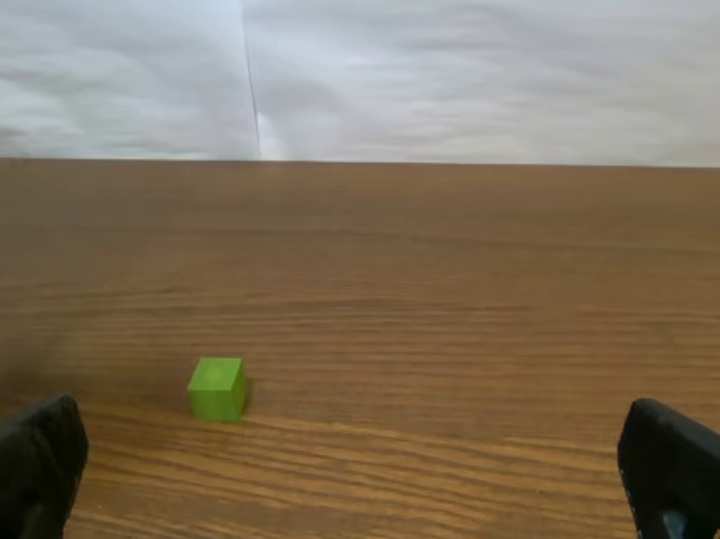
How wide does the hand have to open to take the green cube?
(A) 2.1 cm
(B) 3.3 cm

(B)

